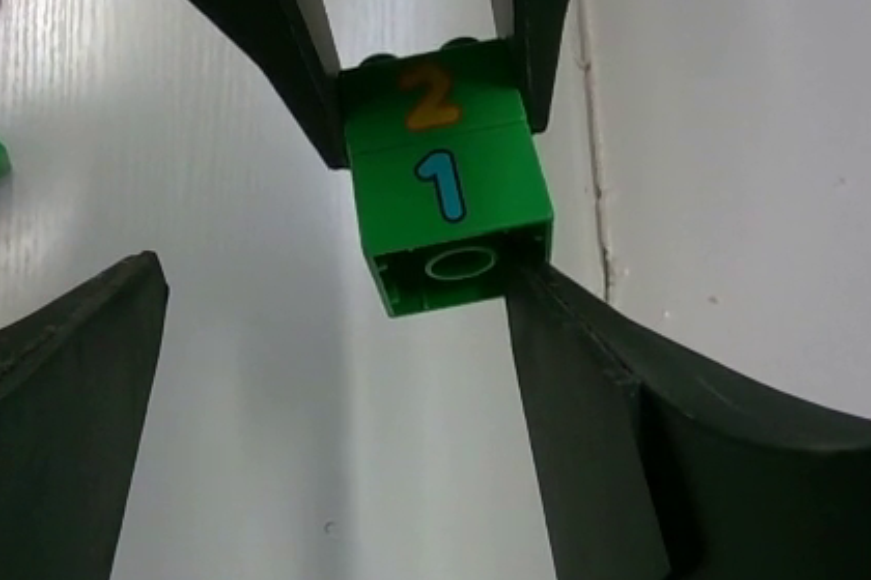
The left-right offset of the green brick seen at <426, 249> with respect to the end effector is 1.6 cm right.
